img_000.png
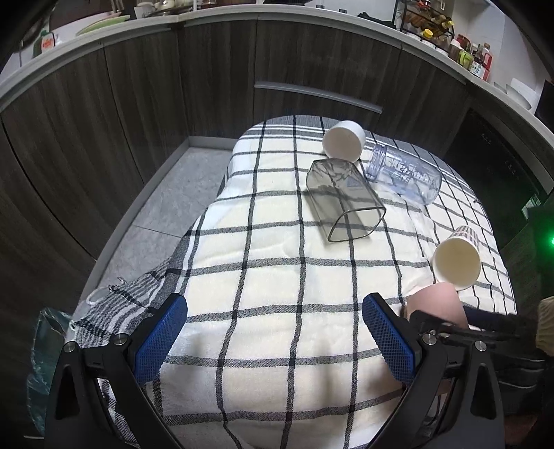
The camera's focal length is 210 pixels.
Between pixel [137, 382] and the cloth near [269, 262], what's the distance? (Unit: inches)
7.1 in
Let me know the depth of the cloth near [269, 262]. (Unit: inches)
8.7 in
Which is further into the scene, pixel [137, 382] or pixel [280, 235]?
pixel [280, 235]
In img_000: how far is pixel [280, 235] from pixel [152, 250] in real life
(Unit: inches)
28.3 in
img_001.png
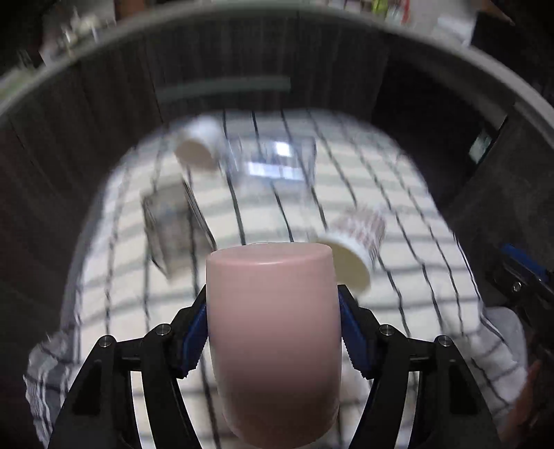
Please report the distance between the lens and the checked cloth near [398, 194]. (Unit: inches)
12.2 in
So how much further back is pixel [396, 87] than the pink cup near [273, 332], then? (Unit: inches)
20.7 in
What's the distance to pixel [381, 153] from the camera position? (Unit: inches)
14.5 in
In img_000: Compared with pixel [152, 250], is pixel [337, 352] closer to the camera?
yep
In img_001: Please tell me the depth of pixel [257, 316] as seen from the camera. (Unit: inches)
2.8 in
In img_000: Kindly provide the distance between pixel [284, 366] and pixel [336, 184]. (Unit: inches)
7.4 in
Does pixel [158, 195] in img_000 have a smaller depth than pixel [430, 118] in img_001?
nope
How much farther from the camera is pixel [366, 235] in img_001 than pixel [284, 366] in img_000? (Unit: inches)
1.0 in
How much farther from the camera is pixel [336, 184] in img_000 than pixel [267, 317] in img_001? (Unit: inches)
5.8 in
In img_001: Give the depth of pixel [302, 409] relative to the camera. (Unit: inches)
2.7 in
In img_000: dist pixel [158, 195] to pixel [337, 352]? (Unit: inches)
40.5 in
